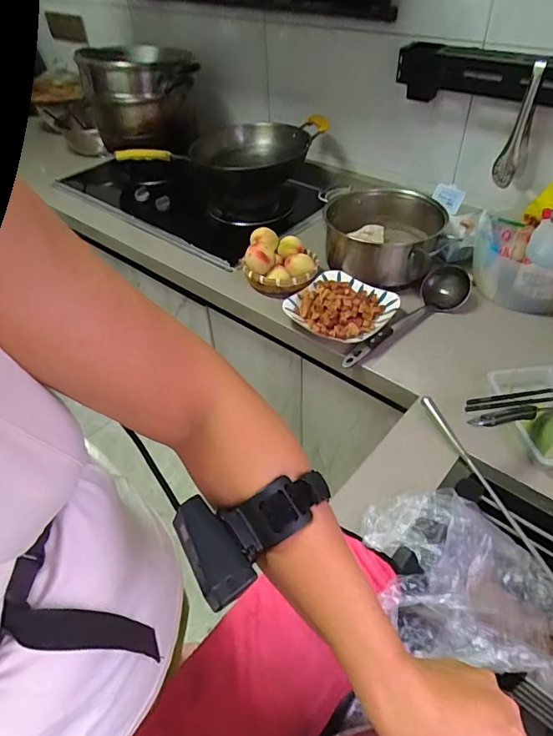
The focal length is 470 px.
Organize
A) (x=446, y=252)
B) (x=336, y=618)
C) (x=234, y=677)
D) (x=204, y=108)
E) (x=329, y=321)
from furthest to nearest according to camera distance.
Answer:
(x=204, y=108)
(x=446, y=252)
(x=329, y=321)
(x=234, y=677)
(x=336, y=618)

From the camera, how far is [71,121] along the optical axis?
5.268 feet

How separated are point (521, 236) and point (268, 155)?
0.688 metres

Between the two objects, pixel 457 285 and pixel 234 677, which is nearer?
pixel 234 677

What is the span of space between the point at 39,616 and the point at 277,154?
47.90 inches

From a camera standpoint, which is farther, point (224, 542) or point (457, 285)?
point (457, 285)

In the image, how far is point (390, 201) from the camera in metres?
1.082

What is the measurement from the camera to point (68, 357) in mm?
271

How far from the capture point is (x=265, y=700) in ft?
1.603

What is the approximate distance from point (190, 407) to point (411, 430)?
533 mm

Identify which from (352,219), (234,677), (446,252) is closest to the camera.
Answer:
(234,677)

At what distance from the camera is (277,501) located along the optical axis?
1.036ft

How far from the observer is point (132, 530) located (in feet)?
1.355

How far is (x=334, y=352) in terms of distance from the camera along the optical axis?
0.862 meters

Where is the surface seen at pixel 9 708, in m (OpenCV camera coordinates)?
(-0.162, 0.207, 0.287)

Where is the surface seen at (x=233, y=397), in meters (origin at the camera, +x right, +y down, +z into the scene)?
(-0.031, 0.021, 0.341)

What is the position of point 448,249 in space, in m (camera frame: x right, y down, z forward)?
(0.380, -0.262, 1.042)

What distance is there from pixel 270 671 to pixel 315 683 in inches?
1.93

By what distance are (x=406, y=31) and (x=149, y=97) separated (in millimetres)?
654

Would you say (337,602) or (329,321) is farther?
(329,321)

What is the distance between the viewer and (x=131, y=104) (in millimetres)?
1258

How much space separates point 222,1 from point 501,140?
938 mm

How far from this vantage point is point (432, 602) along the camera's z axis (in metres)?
0.542
